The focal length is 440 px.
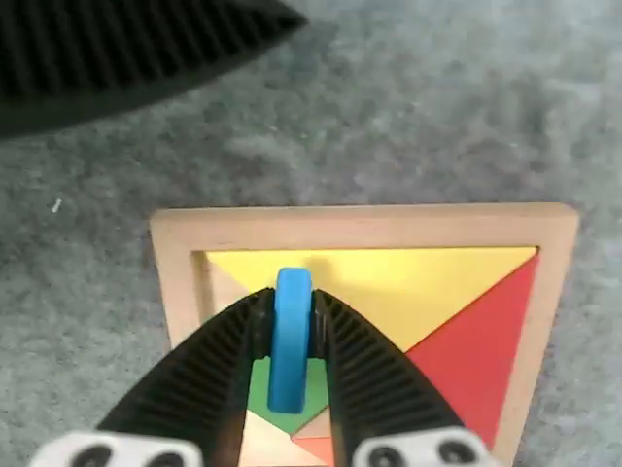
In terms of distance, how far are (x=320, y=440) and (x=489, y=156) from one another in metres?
0.118

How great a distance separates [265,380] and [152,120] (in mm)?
92

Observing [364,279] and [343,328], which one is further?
[364,279]

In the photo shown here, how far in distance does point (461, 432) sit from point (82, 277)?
116mm

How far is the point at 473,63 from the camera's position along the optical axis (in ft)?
0.396

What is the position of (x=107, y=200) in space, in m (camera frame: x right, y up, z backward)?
(-0.058, 0.008, -0.129)

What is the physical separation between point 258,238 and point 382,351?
0.049 m

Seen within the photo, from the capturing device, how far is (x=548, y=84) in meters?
0.124

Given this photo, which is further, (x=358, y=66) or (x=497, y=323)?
(x=497, y=323)

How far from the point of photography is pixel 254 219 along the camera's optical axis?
12.8cm

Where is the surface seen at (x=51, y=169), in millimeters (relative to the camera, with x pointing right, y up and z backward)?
(-72, 16, -125)

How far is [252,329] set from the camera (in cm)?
11.0

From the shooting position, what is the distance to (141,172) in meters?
0.126

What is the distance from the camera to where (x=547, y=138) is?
0.423 feet

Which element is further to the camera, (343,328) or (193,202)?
(193,202)

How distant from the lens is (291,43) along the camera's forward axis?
4.62 inches

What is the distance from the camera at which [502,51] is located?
12.0 cm

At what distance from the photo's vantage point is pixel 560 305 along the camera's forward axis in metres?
0.154

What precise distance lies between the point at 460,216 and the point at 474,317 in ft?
0.119

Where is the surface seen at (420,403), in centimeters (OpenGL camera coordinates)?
(2.2, -3.4, -8.6)
